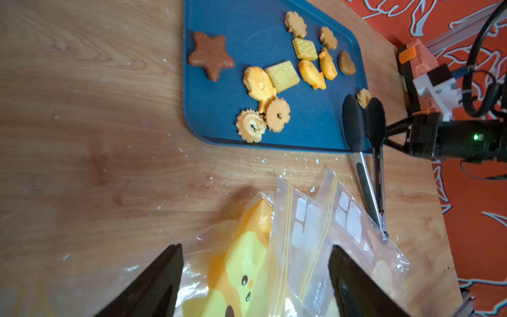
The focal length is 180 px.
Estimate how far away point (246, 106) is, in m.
0.228
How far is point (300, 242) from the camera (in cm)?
23.4
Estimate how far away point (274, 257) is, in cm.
19.7
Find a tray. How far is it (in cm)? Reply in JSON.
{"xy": [250, 24], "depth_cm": 25.7}
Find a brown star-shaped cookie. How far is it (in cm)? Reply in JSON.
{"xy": [210, 56], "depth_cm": 19.5}
